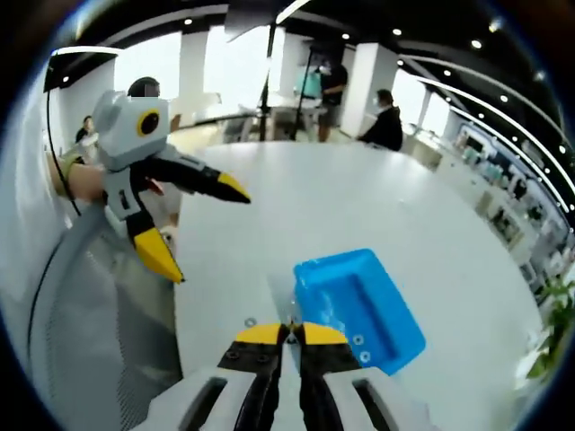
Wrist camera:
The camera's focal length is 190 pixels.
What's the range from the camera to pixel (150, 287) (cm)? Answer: Roughly 21.0 cm.
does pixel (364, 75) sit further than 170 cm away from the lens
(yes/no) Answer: Yes.
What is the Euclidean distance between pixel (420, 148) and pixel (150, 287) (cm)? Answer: Roughly 348.3 cm.
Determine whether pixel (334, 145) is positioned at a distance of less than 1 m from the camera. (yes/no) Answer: Yes.
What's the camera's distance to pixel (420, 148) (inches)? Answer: Roughly 93.8 in.
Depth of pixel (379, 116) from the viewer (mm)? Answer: Roughly 1365 mm.
